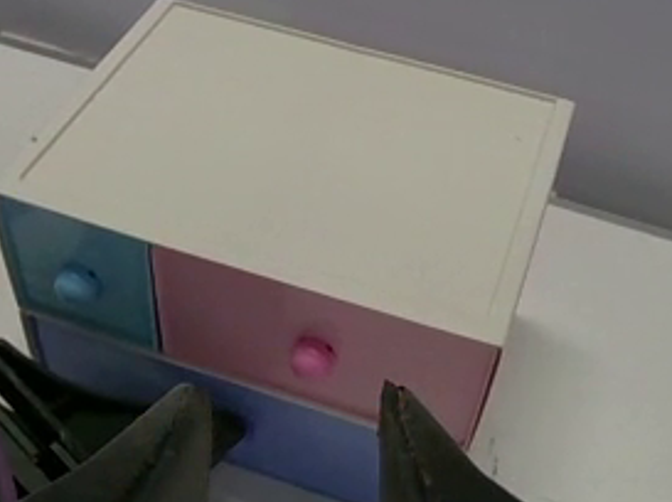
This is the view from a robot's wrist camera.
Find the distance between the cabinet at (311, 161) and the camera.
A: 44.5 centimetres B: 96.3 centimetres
A
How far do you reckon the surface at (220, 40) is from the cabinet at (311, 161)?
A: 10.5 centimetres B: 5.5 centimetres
A
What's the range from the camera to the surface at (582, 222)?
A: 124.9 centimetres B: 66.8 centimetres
B
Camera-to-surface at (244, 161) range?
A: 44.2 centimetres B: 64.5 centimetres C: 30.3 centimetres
A
